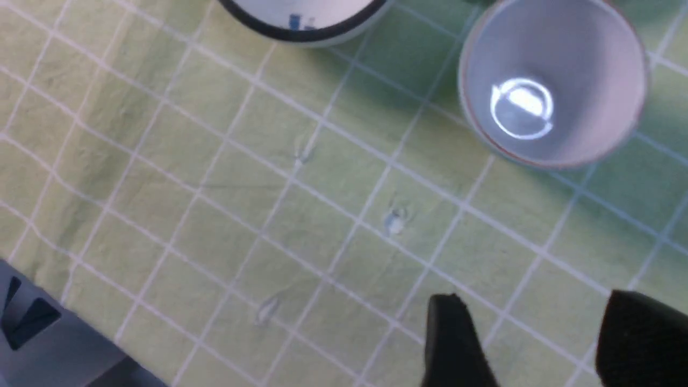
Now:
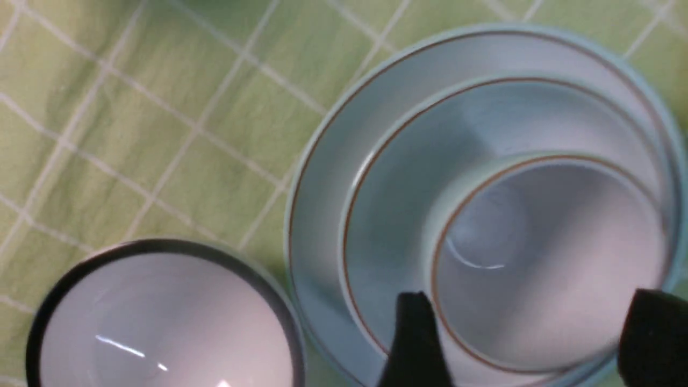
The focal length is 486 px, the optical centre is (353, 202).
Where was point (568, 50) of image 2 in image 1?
out of view
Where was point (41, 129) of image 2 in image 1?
out of view
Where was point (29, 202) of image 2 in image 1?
out of view
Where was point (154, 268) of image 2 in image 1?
out of view
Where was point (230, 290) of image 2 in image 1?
out of view
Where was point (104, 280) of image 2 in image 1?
out of view
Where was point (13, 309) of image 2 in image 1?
out of view
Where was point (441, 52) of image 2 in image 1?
out of view
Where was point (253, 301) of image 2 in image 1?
out of view
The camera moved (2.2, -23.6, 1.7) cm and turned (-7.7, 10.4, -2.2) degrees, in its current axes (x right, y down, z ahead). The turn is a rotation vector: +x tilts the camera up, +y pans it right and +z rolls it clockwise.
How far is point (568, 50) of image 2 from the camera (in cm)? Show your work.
In image 1: out of view, so can't triangulate
Estimated depth ≈ 20.2 cm
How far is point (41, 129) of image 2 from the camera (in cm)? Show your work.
In image 1: out of view, so can't triangulate
Estimated depth ≈ 22.9 cm
